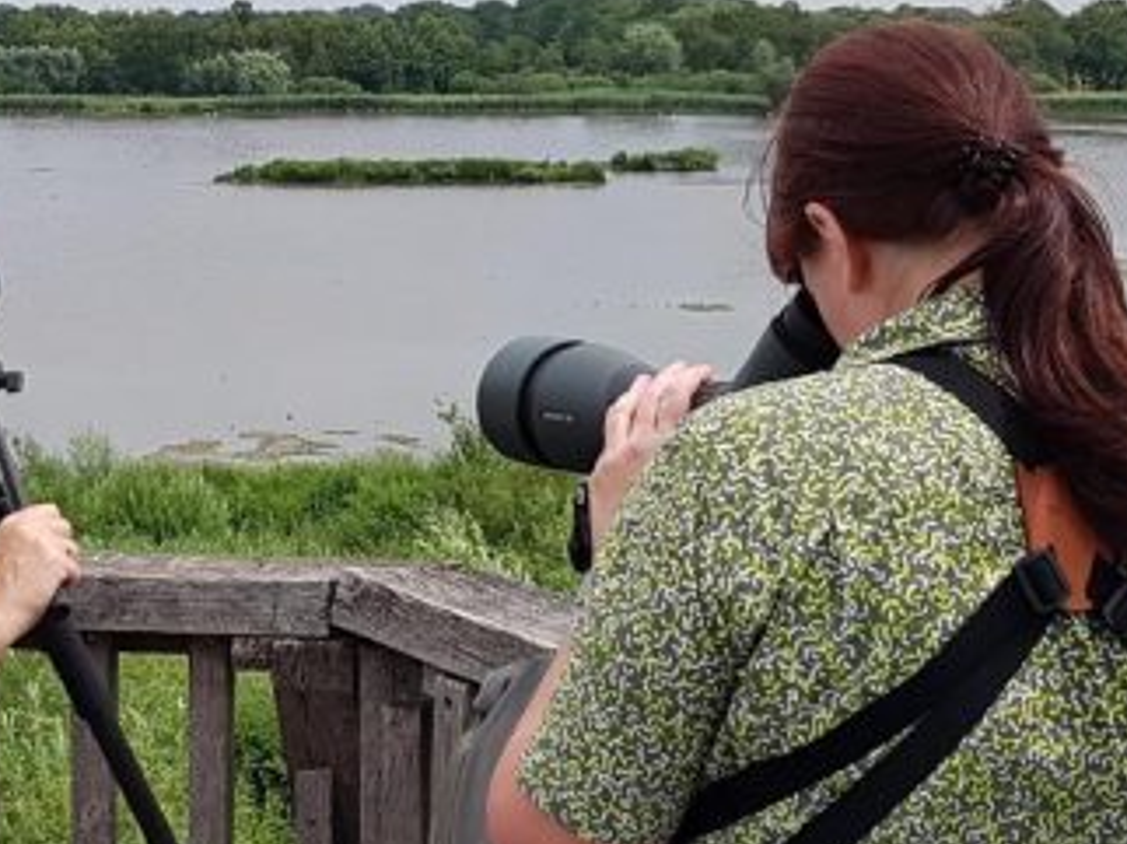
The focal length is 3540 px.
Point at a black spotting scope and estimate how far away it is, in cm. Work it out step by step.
Position in the image: (593, 376)
Opposite edges: (481, 418), (831, 334)
Size in pixels = √((831 - 481)² + (418 - 334)²) = 360 px
Physical size ≈ 24.7 cm
Depth = focal length · physical size / size in pixels = 3540 · 24.7 / 360 = 242.9 cm
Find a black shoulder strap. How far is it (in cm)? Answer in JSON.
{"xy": [1107, 579], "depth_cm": 208.9}
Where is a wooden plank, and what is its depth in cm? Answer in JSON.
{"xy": [439, 772], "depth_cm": 296.3}
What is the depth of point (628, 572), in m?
2.10
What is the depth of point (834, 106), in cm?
215.3
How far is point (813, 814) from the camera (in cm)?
210.9
